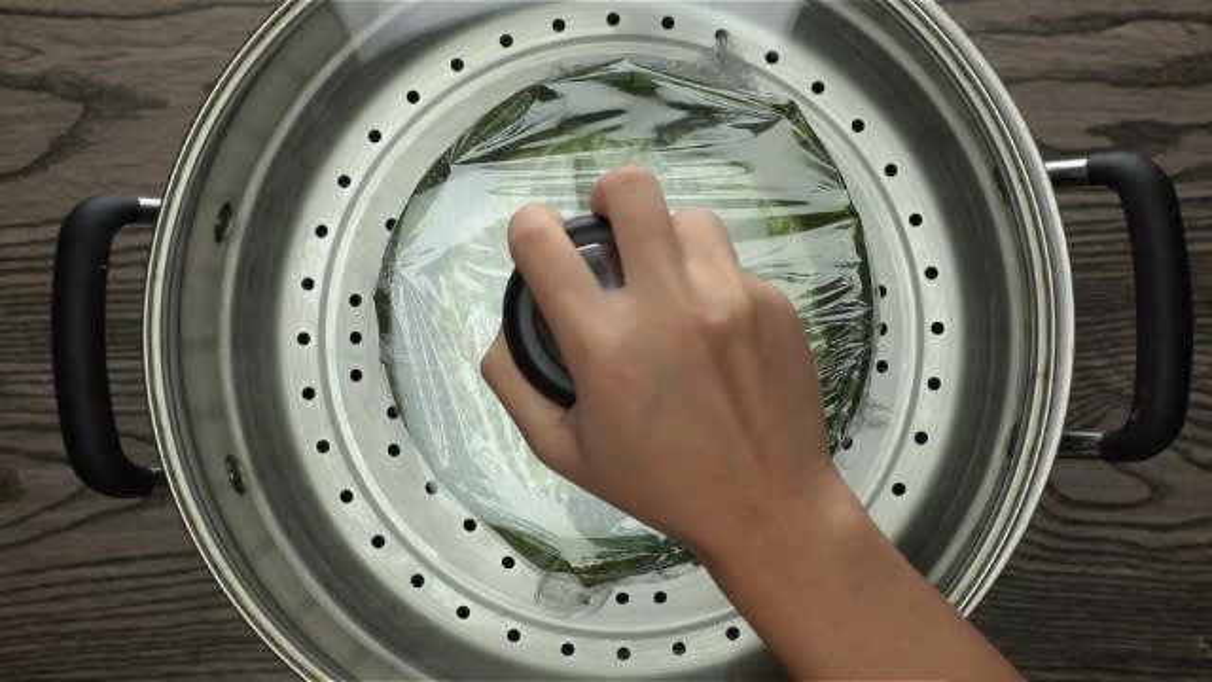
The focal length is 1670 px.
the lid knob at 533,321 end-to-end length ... 55 millimeters
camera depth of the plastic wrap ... 622 millimeters
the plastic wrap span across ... 189 millimeters
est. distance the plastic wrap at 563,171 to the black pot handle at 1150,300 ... 214 millimeters
